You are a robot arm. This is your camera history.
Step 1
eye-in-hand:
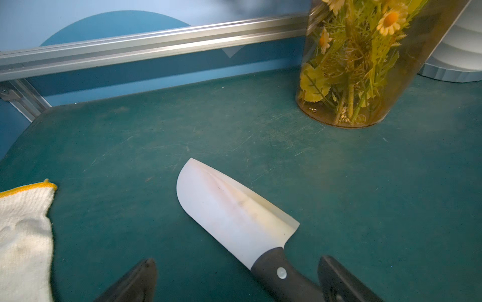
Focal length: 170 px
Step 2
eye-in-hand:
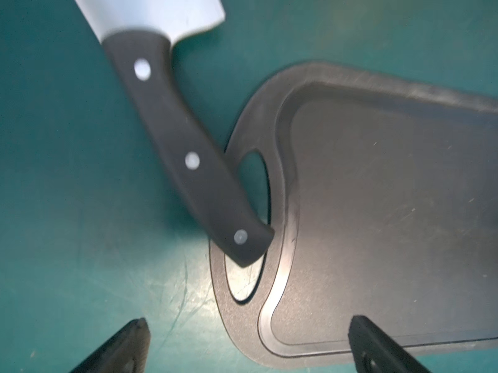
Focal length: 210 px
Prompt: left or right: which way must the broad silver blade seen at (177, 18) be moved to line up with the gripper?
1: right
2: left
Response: 1: right

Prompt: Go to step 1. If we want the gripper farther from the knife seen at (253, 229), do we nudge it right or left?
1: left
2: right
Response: 1: left

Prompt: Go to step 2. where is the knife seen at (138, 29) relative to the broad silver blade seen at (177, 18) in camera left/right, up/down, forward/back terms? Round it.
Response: left 0.02 m, then down 0.01 m, then back 0.00 m

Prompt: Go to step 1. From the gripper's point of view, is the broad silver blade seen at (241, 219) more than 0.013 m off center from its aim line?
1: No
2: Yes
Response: 2: Yes

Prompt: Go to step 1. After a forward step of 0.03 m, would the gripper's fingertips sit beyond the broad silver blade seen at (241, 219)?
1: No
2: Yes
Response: 1: No

